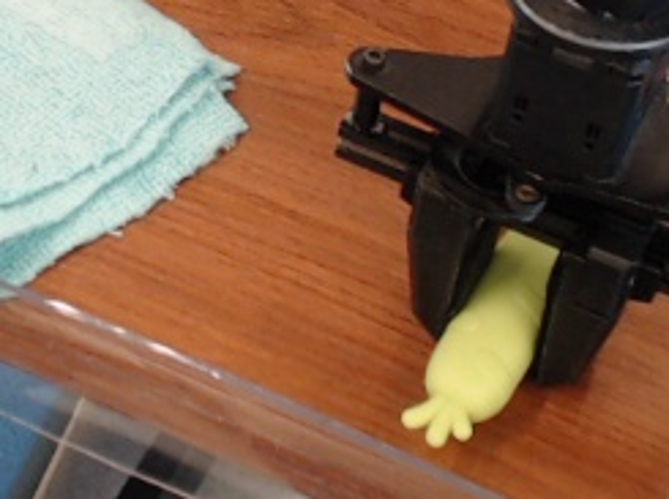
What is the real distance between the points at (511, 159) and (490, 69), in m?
0.028
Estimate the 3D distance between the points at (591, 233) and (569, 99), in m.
0.043
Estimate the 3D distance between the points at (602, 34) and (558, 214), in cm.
6.4
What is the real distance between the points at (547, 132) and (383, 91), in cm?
4.0
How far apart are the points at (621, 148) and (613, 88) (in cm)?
1.7
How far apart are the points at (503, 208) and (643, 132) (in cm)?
3.6
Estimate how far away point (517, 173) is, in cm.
35.7
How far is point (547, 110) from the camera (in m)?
0.345
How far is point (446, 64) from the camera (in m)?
0.377
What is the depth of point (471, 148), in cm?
36.2
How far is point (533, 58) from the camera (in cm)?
33.8
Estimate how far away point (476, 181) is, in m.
0.376
